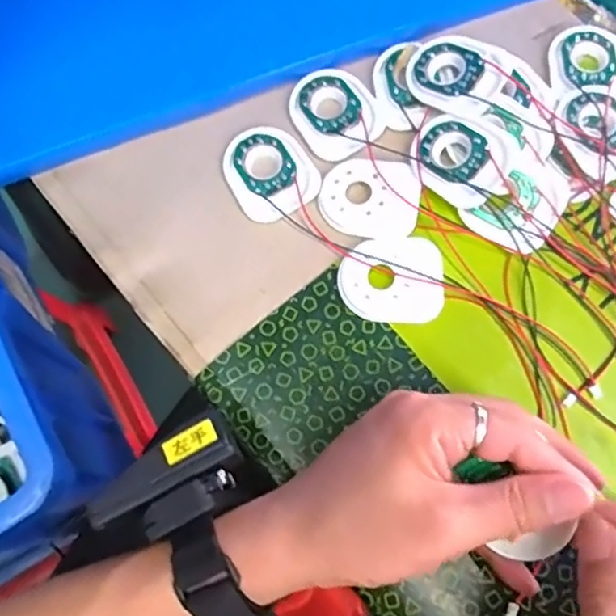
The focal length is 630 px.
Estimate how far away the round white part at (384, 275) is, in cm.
34.7
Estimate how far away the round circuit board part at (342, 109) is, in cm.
37.6
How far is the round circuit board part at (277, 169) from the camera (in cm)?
36.8
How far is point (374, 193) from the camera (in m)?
0.35
